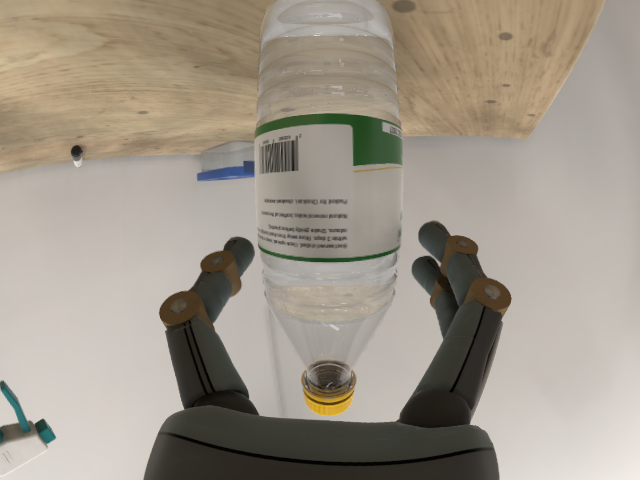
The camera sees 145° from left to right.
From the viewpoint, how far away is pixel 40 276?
0.906ft

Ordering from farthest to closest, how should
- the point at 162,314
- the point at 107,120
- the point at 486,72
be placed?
the point at 107,120, the point at 486,72, the point at 162,314

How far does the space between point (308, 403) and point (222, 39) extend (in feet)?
0.705

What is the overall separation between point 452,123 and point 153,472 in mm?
377

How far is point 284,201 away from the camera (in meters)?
0.084

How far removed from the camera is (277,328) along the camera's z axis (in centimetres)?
81.3

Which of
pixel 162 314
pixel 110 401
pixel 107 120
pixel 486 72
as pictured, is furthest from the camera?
pixel 110 401

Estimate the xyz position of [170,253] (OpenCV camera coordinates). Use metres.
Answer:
(-0.360, 0.032, 0.534)

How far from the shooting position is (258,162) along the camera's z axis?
92mm

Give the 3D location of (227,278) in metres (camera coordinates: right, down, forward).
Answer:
(-0.037, 0.016, 0.096)

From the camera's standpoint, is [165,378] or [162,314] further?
[165,378]

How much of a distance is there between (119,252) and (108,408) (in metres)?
0.421

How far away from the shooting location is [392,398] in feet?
1.877

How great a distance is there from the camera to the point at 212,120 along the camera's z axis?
268mm

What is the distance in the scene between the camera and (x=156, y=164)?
1.554ft

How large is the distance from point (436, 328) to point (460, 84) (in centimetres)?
46.9

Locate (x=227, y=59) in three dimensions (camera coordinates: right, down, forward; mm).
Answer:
(-60, -116, 126)

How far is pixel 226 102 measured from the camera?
8.29 inches

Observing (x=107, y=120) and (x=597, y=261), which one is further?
(x=597, y=261)

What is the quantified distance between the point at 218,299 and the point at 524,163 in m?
0.477

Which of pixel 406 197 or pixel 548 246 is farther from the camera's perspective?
pixel 406 197

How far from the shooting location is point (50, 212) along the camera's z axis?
0.289m

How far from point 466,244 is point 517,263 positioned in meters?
0.403
